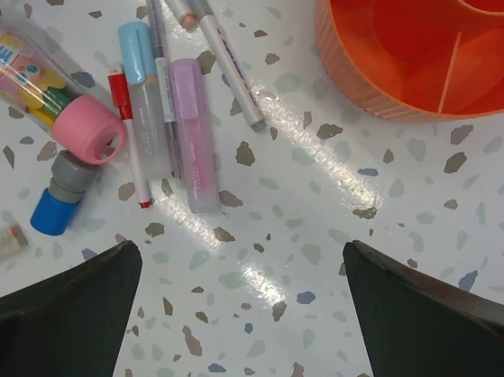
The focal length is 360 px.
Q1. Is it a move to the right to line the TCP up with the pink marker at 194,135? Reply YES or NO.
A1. NO.

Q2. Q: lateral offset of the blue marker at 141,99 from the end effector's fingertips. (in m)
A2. Left 0.077 m.

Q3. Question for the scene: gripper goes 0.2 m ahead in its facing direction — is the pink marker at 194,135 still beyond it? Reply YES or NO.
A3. NO.

